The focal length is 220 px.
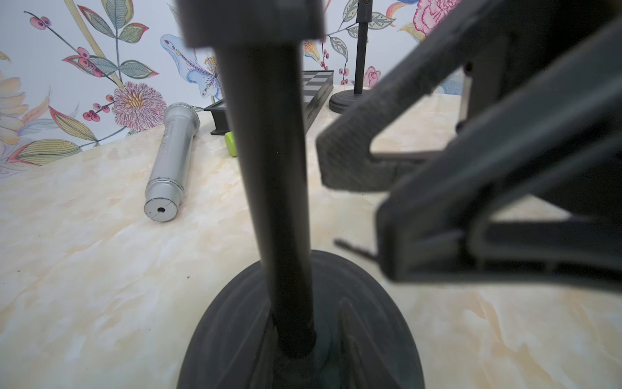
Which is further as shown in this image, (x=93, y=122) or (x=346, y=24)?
(x=346, y=24)

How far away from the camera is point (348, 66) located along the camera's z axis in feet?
2.12

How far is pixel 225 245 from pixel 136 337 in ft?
0.23

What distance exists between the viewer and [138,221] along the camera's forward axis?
0.20 m

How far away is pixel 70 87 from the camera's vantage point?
0.33 meters

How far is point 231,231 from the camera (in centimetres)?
18.7

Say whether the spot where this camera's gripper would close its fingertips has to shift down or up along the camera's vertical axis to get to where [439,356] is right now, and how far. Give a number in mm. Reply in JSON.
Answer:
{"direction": "down", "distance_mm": 30}

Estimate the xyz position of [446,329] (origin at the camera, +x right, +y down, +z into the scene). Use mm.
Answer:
(78, 73, 122)

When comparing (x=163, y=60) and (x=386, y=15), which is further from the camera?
(x=386, y=15)

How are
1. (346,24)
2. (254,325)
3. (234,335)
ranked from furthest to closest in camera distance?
(346,24)
(234,335)
(254,325)

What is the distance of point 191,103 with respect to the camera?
1.628ft

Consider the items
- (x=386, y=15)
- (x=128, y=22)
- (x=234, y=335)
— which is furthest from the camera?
(x=386, y=15)

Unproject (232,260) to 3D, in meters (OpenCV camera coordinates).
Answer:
(-0.057, 0.050, 0.164)

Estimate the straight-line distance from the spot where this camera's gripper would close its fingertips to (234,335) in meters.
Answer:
0.04

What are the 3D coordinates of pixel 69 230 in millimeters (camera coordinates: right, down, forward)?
(-218, 36, 199)

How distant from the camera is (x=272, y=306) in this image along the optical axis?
72 mm

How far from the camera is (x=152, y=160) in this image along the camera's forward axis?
30.4cm

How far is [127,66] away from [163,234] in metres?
0.37

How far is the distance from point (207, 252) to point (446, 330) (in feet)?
0.55

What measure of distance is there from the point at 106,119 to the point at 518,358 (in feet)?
1.86

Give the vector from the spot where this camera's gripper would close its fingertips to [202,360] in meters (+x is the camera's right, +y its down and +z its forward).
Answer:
(-0.047, 0.021, 0.002)

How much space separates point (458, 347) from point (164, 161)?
0.911 ft

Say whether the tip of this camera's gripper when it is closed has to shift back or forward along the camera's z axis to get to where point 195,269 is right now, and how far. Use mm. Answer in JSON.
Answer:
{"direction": "forward", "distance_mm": 64}

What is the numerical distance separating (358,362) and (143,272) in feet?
0.55

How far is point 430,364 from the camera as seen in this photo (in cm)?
11.0

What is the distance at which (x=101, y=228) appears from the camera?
0.658 ft

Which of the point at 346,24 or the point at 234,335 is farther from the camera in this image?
the point at 346,24
